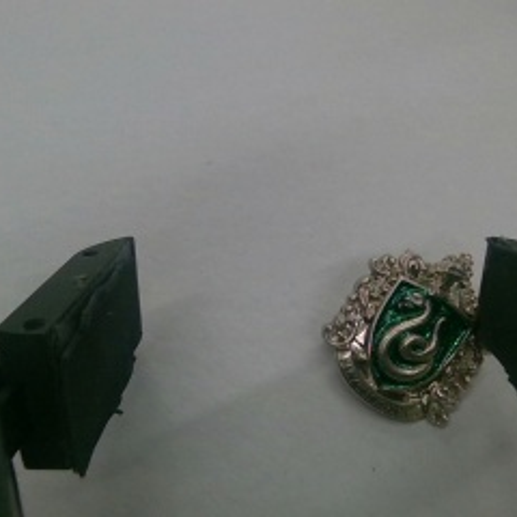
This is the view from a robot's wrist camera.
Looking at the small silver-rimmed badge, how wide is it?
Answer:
3.4cm
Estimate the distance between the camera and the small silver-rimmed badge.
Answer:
10.8cm
